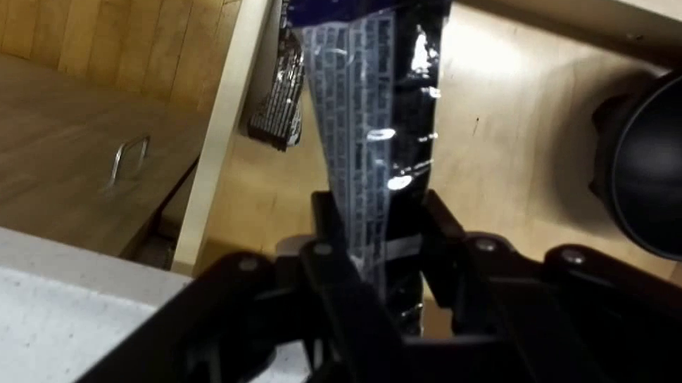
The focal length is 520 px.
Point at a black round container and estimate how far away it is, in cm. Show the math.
Pixel: (671, 164)
Edge pixels: (660, 77), (660, 256)
Apparent size = 256 - 77 = 179 px
True size ≈ 10.9 cm
Distance = focal length * true size / apparent size = 520 * 10.9 / 179 = 31.7 cm
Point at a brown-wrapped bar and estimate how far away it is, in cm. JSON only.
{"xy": [277, 101], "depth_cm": 33.7}
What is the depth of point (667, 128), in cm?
33.4
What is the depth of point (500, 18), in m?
0.349
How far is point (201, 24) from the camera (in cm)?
103.8
